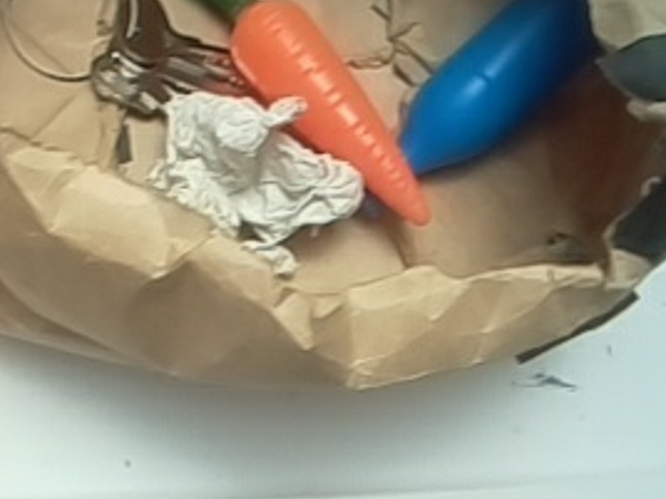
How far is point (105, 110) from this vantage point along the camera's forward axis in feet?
0.938

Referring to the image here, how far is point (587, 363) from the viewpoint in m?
0.319

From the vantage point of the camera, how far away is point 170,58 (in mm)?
293

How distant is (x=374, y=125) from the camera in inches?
11.26

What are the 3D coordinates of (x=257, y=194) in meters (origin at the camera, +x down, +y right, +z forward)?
(-0.018, -0.024, 0.277)

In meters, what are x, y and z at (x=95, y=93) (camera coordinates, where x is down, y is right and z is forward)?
(-0.056, -0.081, 0.285)

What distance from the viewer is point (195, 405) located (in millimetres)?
281

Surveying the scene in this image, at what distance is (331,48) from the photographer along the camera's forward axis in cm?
29.4

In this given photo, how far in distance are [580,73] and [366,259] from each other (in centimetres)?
9.6

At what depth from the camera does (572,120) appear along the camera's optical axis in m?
0.307

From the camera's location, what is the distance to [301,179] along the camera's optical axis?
0.278 m

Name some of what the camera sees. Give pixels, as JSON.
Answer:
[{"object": "white lid", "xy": [202, 465]}]
